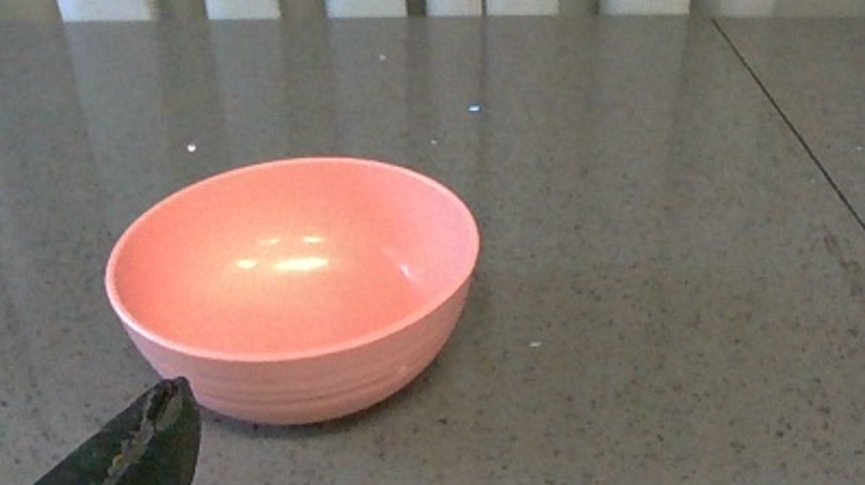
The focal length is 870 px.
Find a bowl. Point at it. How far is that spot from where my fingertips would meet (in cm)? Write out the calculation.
Where the fingertips would meet: pixel (517, 396), depth ≈ 10.0 cm
Bowl: pixel (287, 284), depth ≈ 37.7 cm
Forward = object depth - fingertip depth = 37.7 - 10.0 = 27.7 cm
Right of the fingertips ≈ -7.9 cm
Down from the fingertips ≈ 1.3 cm
Straight-line distance = sqrt(forward^2 + right^2 + down^2) = sqrt(27.7^2 + (-7.9)^2 + 1.3^2) = 28.8 cm
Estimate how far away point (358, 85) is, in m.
0.599
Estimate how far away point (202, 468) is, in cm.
30.0
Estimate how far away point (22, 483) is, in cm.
29.4
